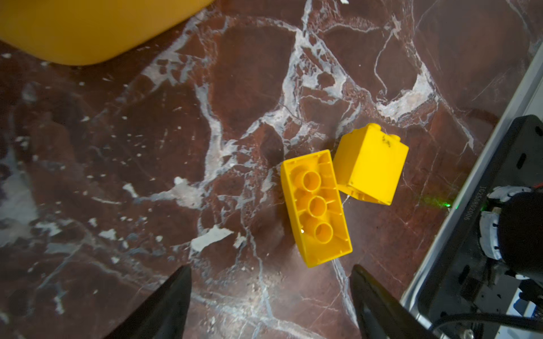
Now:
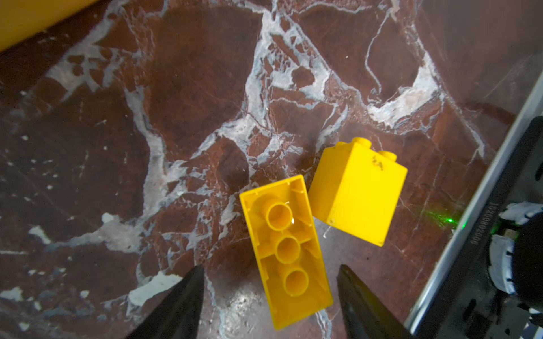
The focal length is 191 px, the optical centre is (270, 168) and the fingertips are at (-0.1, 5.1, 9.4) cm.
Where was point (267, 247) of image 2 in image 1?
[301, 204]
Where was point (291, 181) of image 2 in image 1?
[320, 154]
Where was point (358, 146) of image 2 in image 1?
[371, 128]
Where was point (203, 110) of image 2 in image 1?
[250, 102]
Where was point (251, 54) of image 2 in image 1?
[287, 61]
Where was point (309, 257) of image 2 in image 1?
[334, 214]
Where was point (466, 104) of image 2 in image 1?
[457, 105]
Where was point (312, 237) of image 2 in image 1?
[336, 198]
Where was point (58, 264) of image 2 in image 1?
[141, 214]
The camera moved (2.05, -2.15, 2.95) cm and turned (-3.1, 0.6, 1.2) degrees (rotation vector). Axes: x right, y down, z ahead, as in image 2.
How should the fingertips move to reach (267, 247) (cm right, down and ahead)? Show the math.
In image 1: (301, 204)
Lens distortion: small
Corrected for the turn = (301, 204) rotated by (3.1, -0.6, -1.2) degrees = (299, 193)
Disparity in y = 193 - 247 = -54 px
Pixels from centre = 193 - 168 = 25 px
Depth = (focal length · move down - pixels from centre · move ahead) / disparity = (191 · (-2.15) - 25 · 2.95) / (-54) = (-410.65 - 73.75) / (-54) = -484.4 / (-54) = 9.0 cm
Right of the camera ≈ -0.2 cm
Down from the camera ≈ 3.5 cm
Offset = (right, down, depth) - fingertips = (-0.2, 3.5, 9.0) - (-0.1, 5.1, 9.4) = (-0.1, -1.6, -0.4) cm
Between the fingers? maybe
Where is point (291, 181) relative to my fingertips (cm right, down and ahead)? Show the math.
In image 1: (320, 154)
Lens distortion: small
Corrected for the turn = (320, 154) rotated by (3.1, -0.6, -1.2) degrees = (318, 143)
Disparity in y = 143 - 181 = -38 px
Pixels from centre = 143 - 168 = -25 px
Depth = (focal length · move down - pixels from centre · move ahead) / disparity = (191 · (-2.15) - (-25) · 2.95) / (-38) = (-410.65 - (-73.75)) / (-38) = -336.9 / (-38) = 8.9 cm
Right of the camera = (x - centre x) · depth / focal length = (291 - 270) · 8.9 / 191 = 1.0 cm
Down from the camera = (y - centre y) · depth / focal length = (181 - 168) · 8.9 / 191 = 0.6 cm
Offset = (right, down, depth) - fingertips = (1.0, 0.6, 8.9) - (-0.1, 5.1, 9.4) = (1.1, -4.5, -0.5) cm
Between the fingers? no
